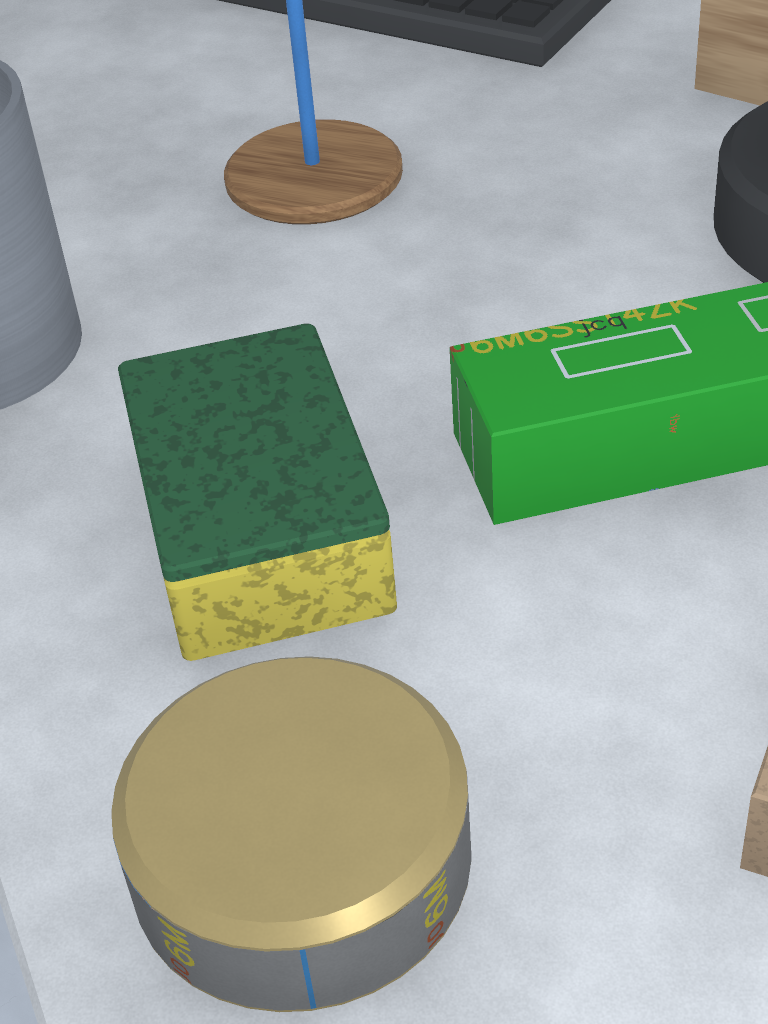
How far does the camera sit from the sponge at pixel (x=257, y=491)? No need to be exact.
434 mm
Guess how far point (x=290, y=719) is from the lens. No need to be exact.
377 mm
For the log: distance between point (x=24, y=138) and the can at pixel (x=294, y=832)? No need to be exact.
261 mm
Give me the depth of the can at pixel (x=294, y=832). No need to be exact.
353 mm
Please tell me the depth of point (x=306, y=406) as seen from the camera. No need to be exact.
460 mm
Let me know whether point (x=188, y=591) is farther from the camera than 300 mm. (yes/no)
yes
